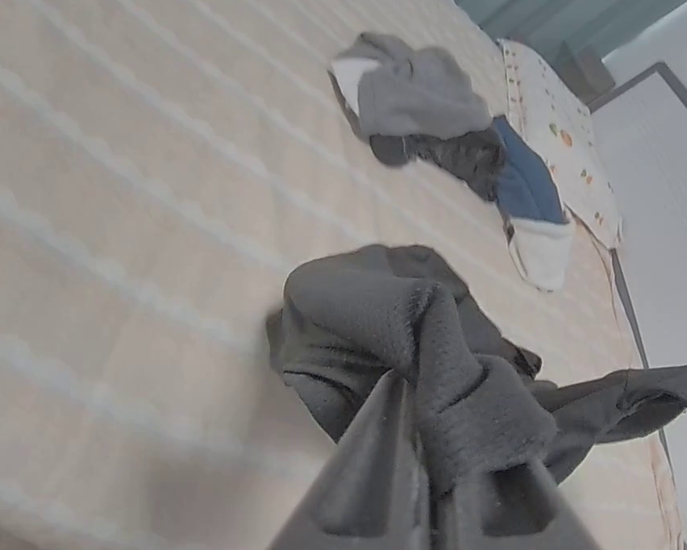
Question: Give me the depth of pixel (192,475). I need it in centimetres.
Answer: Around 26.9 cm.

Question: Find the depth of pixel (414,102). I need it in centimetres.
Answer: Around 46.9 cm.

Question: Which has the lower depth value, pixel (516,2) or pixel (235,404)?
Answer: Pixel (235,404).

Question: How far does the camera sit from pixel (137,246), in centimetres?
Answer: Around 29.6 cm.

